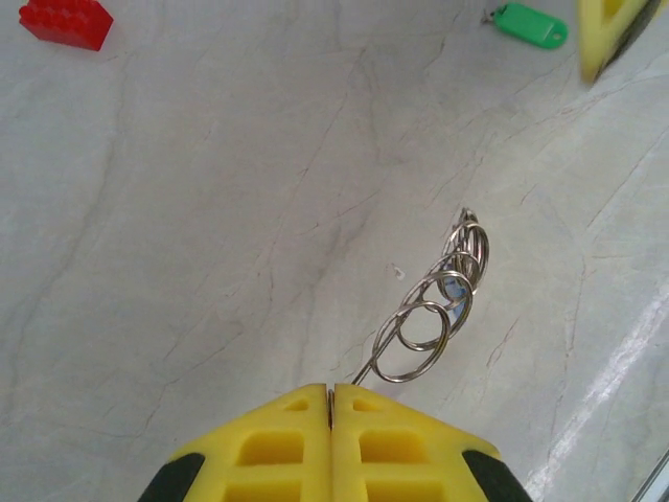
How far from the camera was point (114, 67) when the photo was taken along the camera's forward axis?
12.73 inches

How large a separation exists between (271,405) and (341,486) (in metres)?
0.027

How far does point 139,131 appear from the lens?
30.6 cm

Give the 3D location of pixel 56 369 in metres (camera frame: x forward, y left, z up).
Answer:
(0.275, 0.184, -0.080)

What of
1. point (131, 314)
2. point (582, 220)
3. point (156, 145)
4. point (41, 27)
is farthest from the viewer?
point (41, 27)

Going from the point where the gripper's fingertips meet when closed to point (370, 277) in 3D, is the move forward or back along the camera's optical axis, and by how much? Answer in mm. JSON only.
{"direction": "forward", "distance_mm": 160}

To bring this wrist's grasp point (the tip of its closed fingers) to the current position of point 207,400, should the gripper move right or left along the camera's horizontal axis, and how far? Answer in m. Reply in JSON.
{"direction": "left", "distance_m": 0.076}

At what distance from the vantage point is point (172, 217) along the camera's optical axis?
0.285 m

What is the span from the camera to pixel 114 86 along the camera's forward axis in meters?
0.319

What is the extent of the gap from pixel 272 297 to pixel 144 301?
89 mm

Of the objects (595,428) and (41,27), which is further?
(41,27)

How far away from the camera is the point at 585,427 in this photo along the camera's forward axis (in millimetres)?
215

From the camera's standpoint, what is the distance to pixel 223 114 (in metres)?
0.296

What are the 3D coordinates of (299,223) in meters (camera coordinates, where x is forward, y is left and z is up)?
(0.268, 0.019, 0.019)

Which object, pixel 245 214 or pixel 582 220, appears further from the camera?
pixel 245 214

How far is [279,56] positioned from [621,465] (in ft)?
1.069

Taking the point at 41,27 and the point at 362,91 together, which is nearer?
the point at 362,91

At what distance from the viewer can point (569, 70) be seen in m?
0.259

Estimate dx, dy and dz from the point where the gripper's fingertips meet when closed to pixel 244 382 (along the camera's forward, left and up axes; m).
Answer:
(0.159, 0.053, -0.045)

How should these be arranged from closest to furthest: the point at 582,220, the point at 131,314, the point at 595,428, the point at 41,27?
the point at 595,428, the point at 582,220, the point at 131,314, the point at 41,27

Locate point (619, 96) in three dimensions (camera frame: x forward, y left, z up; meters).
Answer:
(0.250, -0.179, 0.096)

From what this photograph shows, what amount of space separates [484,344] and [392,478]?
0.193 metres

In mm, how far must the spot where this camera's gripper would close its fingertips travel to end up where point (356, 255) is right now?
168

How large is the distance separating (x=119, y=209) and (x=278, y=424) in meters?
0.270

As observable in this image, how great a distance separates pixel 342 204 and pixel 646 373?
19.3cm

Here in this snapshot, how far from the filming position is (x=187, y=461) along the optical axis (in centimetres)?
6.2

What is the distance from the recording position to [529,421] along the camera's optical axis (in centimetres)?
22.0
